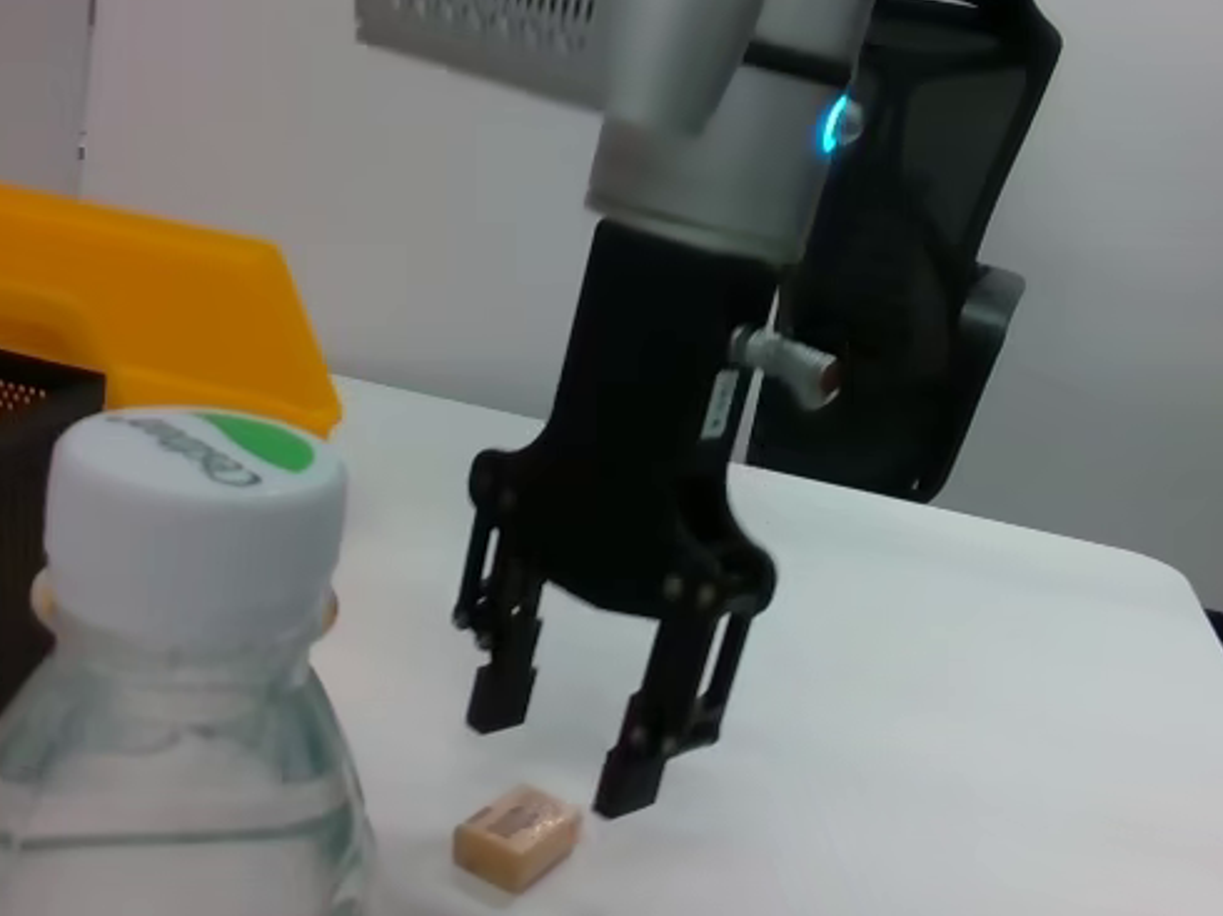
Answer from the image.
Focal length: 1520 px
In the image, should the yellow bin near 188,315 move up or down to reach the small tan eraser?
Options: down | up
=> down
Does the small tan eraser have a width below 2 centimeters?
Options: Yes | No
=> No
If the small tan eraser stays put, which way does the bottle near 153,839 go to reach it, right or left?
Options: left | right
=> right
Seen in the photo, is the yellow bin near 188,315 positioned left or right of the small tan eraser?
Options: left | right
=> left
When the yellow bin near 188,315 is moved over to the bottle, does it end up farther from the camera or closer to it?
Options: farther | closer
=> closer
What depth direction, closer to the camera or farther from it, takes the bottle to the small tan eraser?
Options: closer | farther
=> farther
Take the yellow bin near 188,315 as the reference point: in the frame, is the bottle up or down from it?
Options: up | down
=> down
